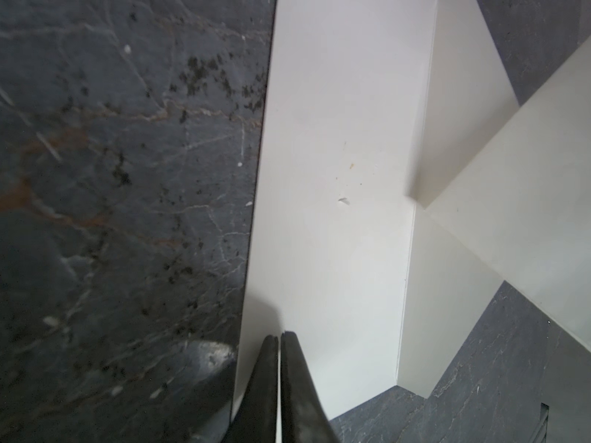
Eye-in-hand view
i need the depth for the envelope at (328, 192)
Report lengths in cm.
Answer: About 11 centimetres
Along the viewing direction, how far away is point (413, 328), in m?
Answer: About 0.16 metres
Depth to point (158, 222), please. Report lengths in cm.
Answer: About 7 centimetres
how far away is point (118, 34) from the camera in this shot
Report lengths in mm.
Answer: About 60 millimetres
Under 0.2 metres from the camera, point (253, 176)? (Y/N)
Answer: Y
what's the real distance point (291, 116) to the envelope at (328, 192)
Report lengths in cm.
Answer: About 3 centimetres
